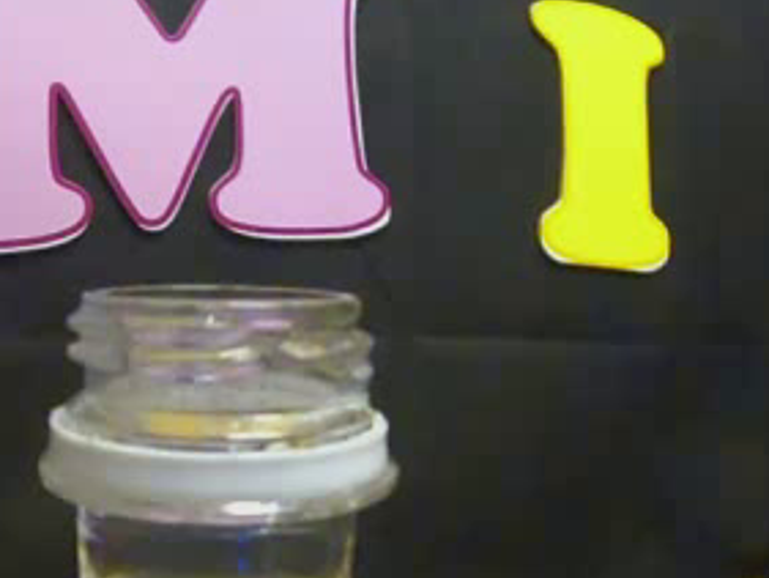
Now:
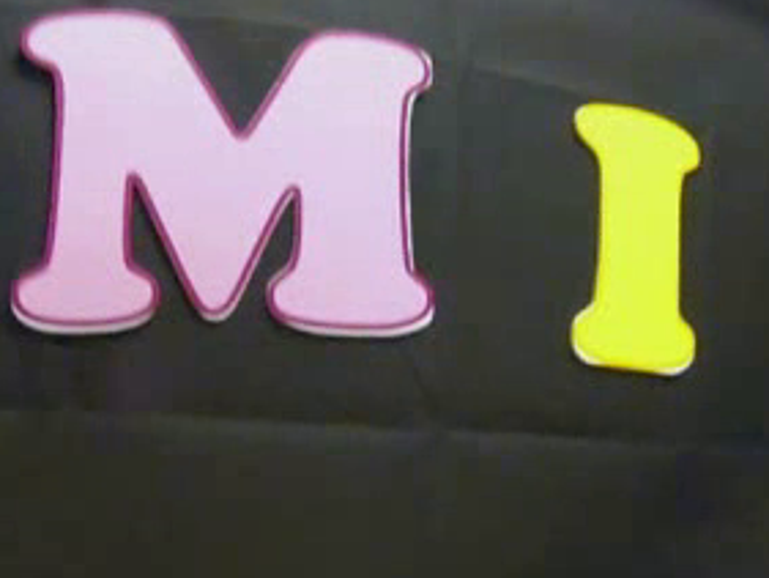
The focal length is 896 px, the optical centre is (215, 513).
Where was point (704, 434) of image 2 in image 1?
[685, 334]
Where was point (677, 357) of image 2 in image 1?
[652, 254]
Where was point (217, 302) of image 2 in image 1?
[155, 212]
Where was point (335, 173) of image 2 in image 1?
[276, 73]
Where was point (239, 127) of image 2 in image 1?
[170, 30]
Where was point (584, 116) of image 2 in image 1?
[540, 11]
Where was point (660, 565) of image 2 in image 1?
[646, 477]
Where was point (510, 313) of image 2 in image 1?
[472, 211]
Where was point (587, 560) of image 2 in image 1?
[569, 473]
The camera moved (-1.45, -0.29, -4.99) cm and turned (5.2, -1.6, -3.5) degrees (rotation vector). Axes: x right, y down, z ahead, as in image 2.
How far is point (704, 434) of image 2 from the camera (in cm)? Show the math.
Match in image 1: (685, 334)
Lens distortion: too large to triangulate
Depth by eye ≈ 86.6 cm
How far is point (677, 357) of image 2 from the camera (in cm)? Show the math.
Match in image 1: (652, 254)
Lens distortion: too large to triangulate
Depth by eye ≈ 83.8 cm
